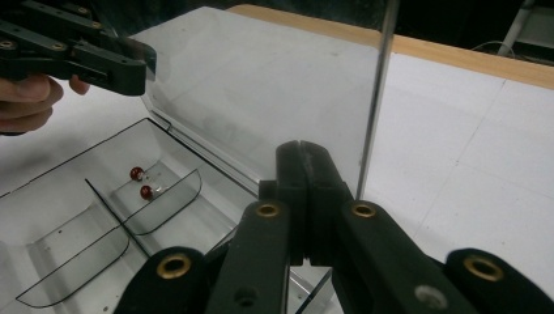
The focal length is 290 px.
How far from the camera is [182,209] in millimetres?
208

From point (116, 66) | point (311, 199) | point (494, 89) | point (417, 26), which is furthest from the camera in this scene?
point (417, 26)

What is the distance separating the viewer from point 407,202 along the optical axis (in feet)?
0.655

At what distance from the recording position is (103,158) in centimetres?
20.9

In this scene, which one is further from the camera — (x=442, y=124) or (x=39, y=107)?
(x=442, y=124)

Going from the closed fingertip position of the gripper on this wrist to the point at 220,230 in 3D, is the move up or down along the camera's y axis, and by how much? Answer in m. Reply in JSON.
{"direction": "down", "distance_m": 0.044}

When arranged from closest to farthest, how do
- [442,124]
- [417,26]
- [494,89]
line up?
[442,124] → [494,89] → [417,26]

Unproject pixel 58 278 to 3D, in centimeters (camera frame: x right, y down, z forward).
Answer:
(-13.7, 7.6, 17.7)

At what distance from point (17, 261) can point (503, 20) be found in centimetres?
172.2

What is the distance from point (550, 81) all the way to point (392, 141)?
22.4 centimetres

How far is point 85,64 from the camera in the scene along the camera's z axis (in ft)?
0.549

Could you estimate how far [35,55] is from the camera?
0.535 ft

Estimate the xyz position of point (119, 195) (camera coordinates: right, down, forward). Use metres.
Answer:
(-0.124, 0.031, 0.224)

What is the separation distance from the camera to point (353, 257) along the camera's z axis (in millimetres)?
64

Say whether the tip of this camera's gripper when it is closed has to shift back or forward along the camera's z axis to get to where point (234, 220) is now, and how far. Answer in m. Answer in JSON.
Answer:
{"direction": "forward", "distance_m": 0.087}

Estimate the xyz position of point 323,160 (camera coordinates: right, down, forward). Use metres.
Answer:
(0.015, 0.001, 0.094)

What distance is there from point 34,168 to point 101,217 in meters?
0.105

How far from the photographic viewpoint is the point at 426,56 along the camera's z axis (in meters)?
0.366

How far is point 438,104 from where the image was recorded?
27.9 centimetres

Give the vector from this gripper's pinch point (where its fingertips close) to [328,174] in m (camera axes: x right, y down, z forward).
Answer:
(0.007, -0.001, -0.027)

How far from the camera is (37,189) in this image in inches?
7.21

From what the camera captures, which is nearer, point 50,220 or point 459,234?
point 459,234

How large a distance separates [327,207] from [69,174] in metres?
0.196

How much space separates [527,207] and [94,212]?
0.307 m

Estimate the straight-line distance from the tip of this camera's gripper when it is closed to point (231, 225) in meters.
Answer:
0.101

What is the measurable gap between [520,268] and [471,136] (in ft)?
0.387

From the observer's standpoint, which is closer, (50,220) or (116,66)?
(116,66)
